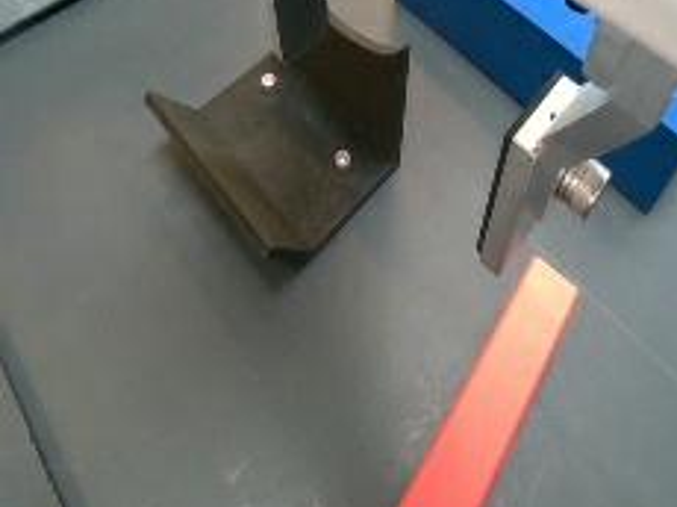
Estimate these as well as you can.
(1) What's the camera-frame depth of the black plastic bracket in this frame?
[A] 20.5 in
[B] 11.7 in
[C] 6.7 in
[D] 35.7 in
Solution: B
